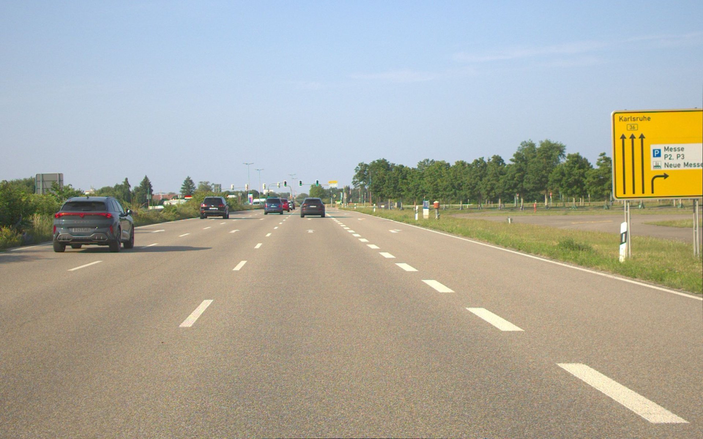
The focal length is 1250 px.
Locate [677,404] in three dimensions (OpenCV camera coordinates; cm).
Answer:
(245, 140, 934)

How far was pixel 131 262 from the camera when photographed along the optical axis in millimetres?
29849

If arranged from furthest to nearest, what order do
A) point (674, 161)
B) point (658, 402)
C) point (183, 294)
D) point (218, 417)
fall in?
point (674, 161)
point (183, 294)
point (658, 402)
point (218, 417)

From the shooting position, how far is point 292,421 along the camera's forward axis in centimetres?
859

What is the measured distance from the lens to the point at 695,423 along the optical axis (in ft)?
28.4

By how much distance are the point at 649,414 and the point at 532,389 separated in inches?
53.5

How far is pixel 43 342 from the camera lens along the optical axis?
44.1 feet

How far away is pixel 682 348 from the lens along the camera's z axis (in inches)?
511

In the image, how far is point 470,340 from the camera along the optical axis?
1370 cm

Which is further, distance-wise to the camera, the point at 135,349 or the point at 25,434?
the point at 135,349

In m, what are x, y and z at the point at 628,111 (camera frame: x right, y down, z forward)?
(6.93, -2.55, 31.07)

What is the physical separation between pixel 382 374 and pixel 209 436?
121 inches

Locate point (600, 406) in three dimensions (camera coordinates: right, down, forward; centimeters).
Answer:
(185, 141, 926)

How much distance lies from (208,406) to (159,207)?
6727 centimetres

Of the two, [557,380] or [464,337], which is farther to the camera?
[464,337]

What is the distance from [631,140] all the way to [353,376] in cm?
2152

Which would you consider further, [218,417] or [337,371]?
[337,371]

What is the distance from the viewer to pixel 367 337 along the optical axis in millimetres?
13989

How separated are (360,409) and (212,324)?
6296 millimetres

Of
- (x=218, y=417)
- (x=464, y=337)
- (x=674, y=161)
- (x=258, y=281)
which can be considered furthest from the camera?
(x=674, y=161)

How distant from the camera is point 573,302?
18755mm

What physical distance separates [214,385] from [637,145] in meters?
22.4

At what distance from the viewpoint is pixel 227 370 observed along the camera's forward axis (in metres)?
11.3
